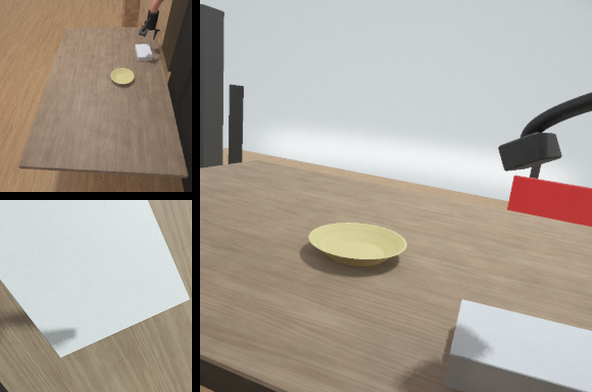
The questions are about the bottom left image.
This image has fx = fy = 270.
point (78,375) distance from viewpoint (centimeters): 24.1
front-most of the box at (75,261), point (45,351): box at (75,261)
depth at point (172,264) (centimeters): 16.1
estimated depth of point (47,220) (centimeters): 14.5
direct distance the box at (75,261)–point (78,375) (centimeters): 12.3
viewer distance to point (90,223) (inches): 5.8
